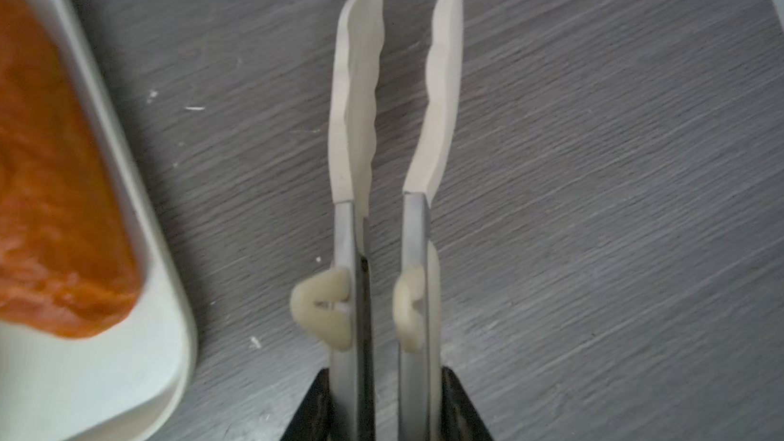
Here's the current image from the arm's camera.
Between saying the orange loaf at <42, 267> is on the photo's right and saying it is on the photo's left, which is accurate, the first or the second?
Answer:
the second
Relative to the orange loaf at <42, 267>, does the gripper go away from or toward it when sliding slightly right in the camera's view?
Answer:
away from
